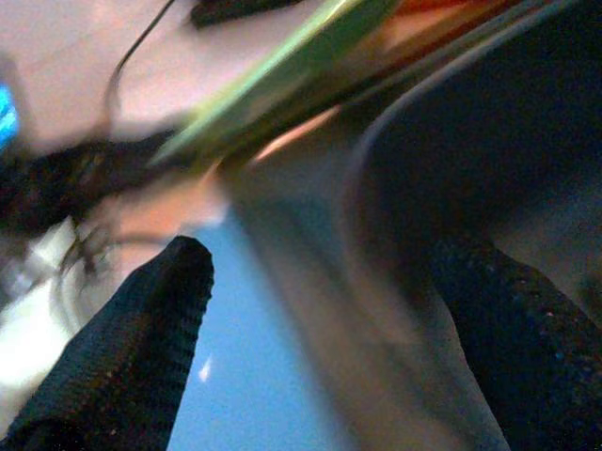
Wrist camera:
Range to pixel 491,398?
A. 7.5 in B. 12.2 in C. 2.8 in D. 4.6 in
C. 2.8 in
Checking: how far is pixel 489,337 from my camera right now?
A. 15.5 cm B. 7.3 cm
B. 7.3 cm
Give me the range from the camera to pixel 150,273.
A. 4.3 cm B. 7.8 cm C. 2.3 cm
B. 7.8 cm
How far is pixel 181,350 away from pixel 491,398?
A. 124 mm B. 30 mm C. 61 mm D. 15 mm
C. 61 mm
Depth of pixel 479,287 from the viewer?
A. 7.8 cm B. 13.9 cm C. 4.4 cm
A. 7.8 cm
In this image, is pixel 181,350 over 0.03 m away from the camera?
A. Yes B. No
A. Yes
